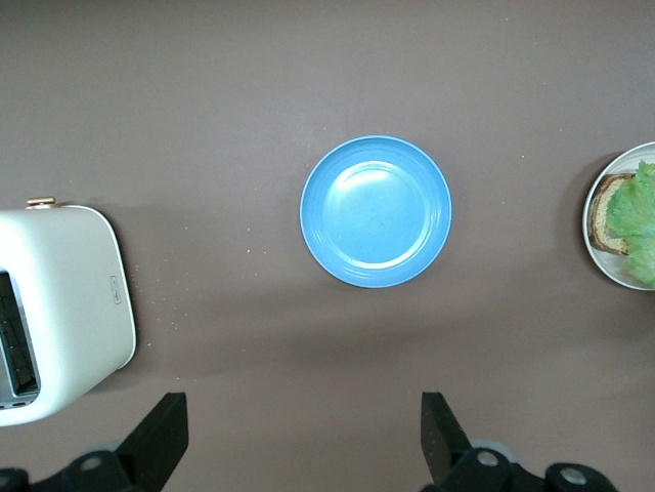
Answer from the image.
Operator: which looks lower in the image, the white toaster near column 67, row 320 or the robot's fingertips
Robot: The robot's fingertips
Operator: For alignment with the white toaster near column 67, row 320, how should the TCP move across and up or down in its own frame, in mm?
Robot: 269 millimeters to the left, then 34 millimeters down
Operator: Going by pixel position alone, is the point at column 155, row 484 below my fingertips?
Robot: Yep
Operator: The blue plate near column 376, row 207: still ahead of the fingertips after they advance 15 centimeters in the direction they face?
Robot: Yep
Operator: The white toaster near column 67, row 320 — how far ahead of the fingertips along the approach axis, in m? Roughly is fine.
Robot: Approx. 0.25 meters
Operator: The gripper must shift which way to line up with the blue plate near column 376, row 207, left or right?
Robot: Right
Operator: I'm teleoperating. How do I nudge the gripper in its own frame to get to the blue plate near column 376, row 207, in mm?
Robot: 70 millimeters to the right, then 87 millimeters up, then 379 millimeters forward
